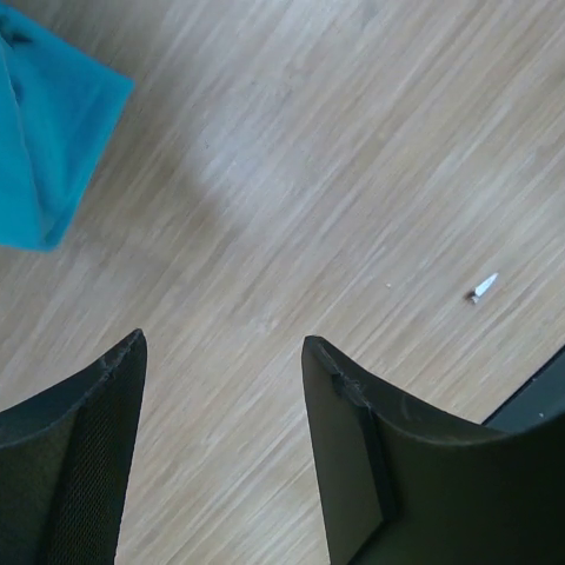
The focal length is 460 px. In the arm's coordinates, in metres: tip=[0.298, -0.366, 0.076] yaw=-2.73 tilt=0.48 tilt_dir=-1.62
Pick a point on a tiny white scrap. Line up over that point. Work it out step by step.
Tiny white scrap: pixel (483, 286)
Spot straight below the gripper: (196, 267)
Offset right in the picture: about 0.159 m
Offset up in the picture: about -0.028 m
Picture right, in the arm's axes = (cos(yaw), sin(yaw)) = (cos(-2.73), sin(-2.73)) = (-0.916, -0.400)
Picture up, in the arm's axes = (-sin(yaw), cos(yaw)) = (0.400, -0.916)
Move = offset right * picture right + offset up * picture up = 0.159 * (-0.916, -0.400) + (-0.028) * (0.400, -0.916) = (-0.157, -0.038) m
Target = tip + move = (0.298, -0.366) + (-0.157, -0.038) = (0.141, -0.404) m
Distance to move = sqrt((-0.157)^2 + (-0.038)^2) = 0.162 m
Lined up to begin with (within 0.02 m)? 0.162 >= 0.02, so no
